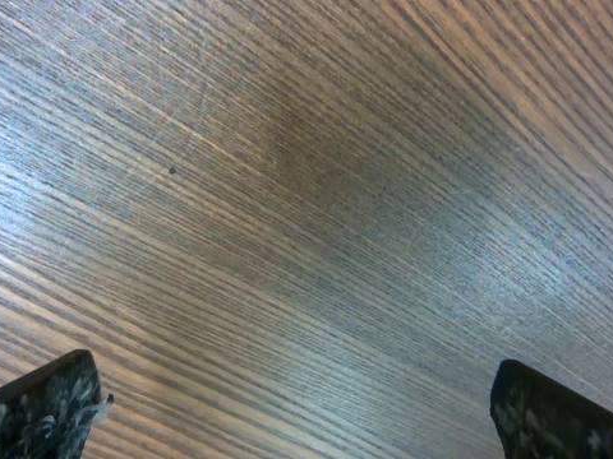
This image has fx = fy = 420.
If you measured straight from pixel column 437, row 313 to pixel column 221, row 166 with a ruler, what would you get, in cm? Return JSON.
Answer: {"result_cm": 9.2}
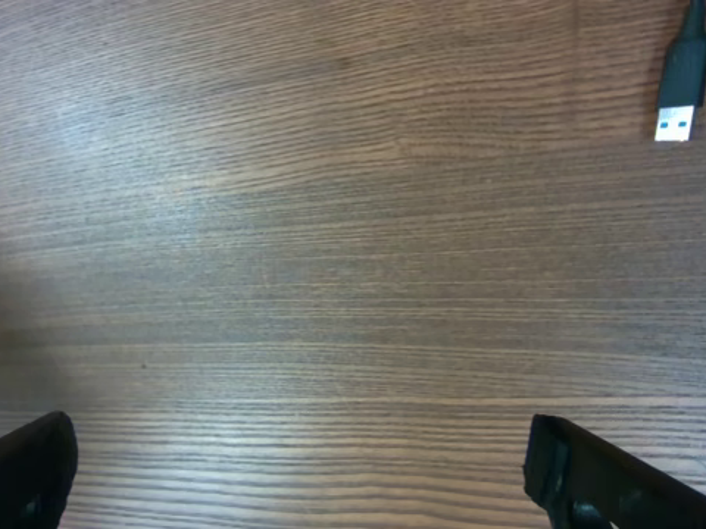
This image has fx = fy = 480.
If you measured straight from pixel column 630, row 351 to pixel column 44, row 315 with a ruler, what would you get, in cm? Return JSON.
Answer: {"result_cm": 33.0}
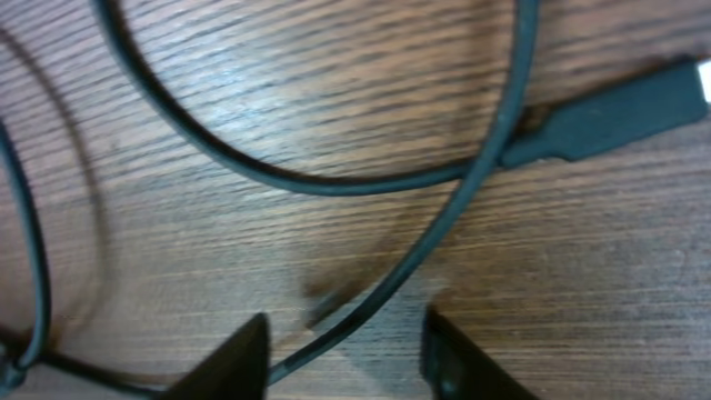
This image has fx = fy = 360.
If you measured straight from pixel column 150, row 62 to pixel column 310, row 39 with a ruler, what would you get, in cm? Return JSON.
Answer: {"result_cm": 4.6}
